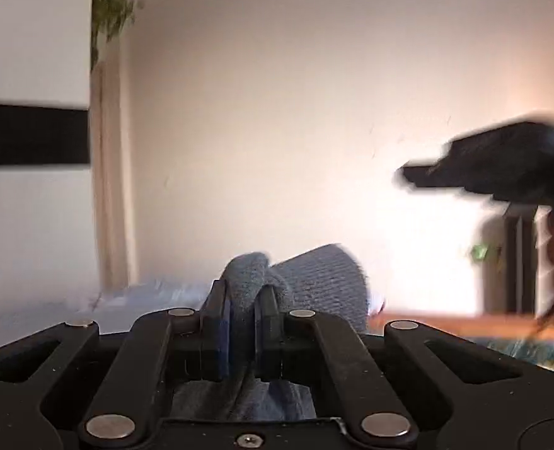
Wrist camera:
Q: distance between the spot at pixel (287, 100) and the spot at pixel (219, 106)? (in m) A string stretched from the spot at pixel (287, 100) to the spot at pixel (219, 106) would measure 0.57 m.
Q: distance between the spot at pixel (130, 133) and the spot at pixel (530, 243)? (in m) A string stretched from the spot at pixel (130, 133) to the spot at pixel (530, 243) would measure 3.09 m.
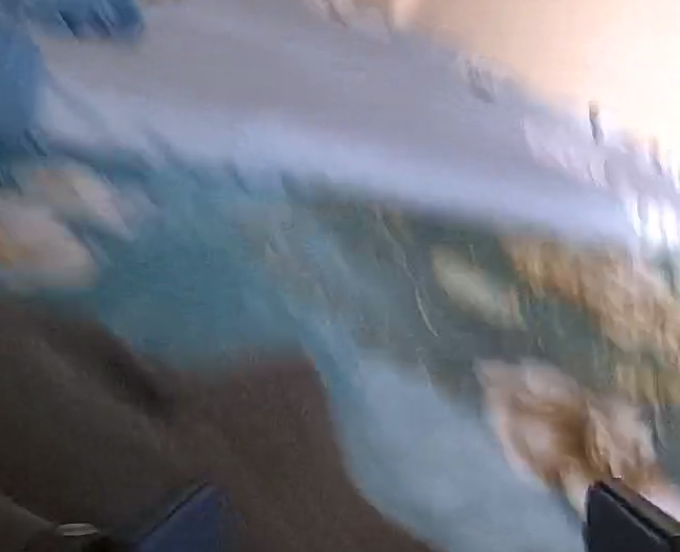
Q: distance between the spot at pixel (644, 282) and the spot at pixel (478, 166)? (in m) A string stretched from the spot at pixel (644, 282) to the spot at pixel (478, 166) would measure 0.25 m.
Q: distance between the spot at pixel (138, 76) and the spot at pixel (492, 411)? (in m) A string stretched from the spot at pixel (138, 76) to the spot at pixel (492, 411) would measure 0.37 m.
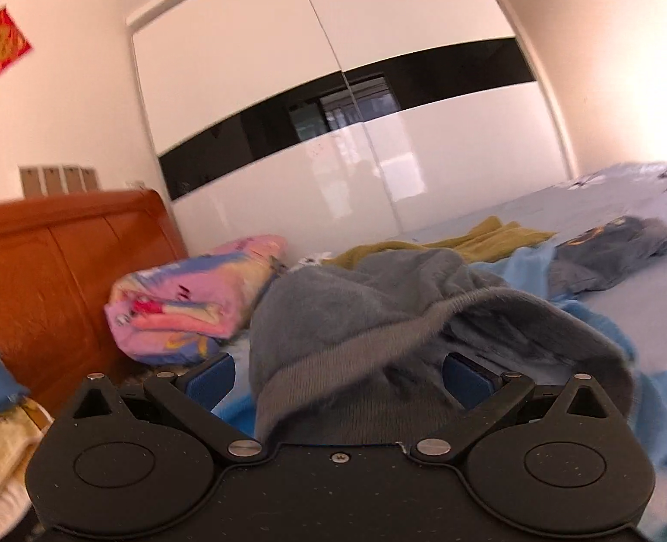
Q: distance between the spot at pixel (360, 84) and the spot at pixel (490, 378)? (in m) A string stretched from the spot at pixel (360, 84) to the spot at pixel (490, 378) would measure 1.58 m.
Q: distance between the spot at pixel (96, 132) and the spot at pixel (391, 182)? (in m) A string stretched from the spot at pixel (96, 132) to the spot at pixel (391, 182) would measure 1.43 m.
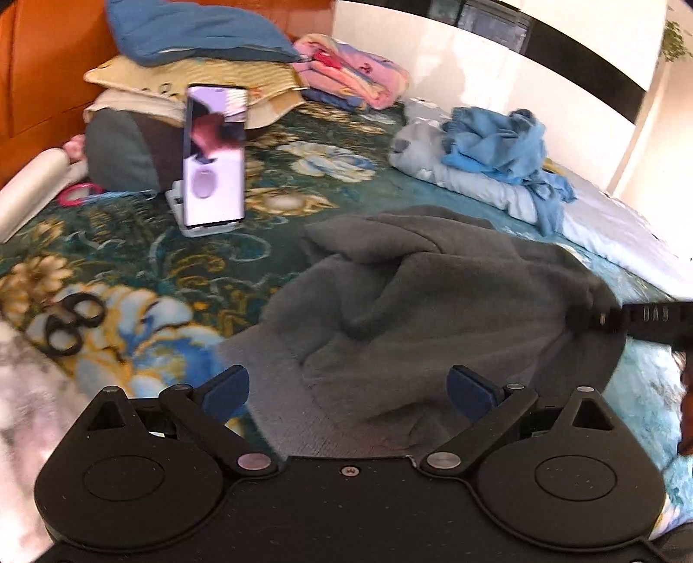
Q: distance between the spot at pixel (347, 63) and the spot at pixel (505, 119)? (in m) A string stretched from the spot at pixel (347, 63) to the spot at pixel (505, 119) would measure 0.71 m.
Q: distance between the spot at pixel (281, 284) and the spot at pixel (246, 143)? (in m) A string stretched from the spot at pixel (281, 284) to the spot at pixel (246, 143) would measure 0.42 m.
